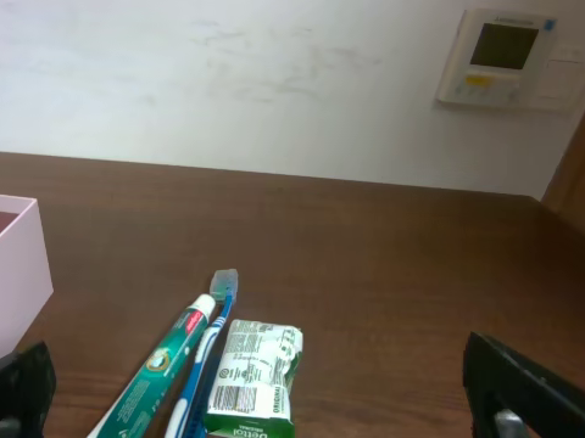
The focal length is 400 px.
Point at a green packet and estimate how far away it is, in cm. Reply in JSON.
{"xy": [248, 414], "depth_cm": 23.2}
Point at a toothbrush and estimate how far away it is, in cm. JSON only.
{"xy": [223, 291], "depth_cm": 35.2}
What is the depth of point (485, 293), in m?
0.421
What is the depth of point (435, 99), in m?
0.588
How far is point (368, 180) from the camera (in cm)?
65.1
